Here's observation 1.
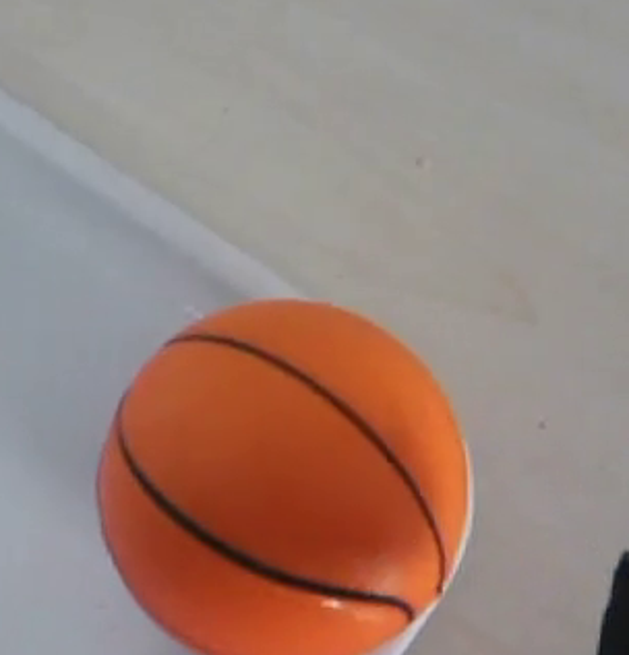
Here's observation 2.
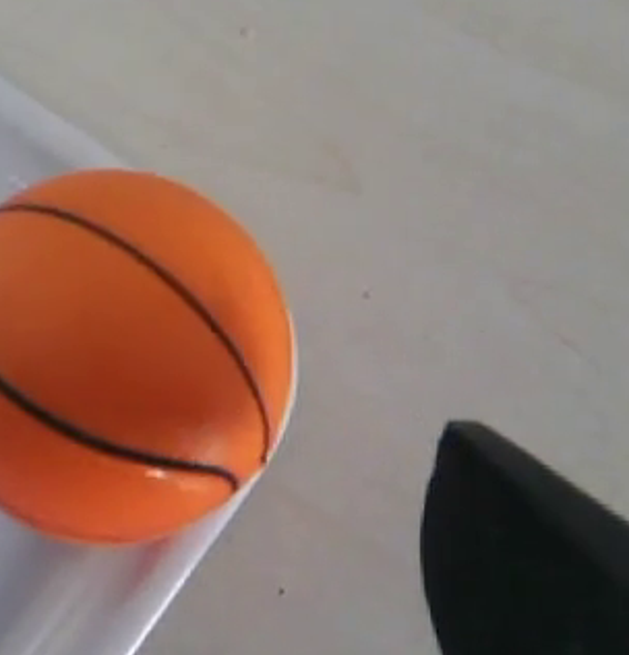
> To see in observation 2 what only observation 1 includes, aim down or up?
Up.
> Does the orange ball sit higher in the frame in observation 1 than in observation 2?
No.
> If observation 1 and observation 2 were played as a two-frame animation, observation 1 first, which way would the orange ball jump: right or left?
Left.
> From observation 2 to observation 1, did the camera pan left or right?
Left.
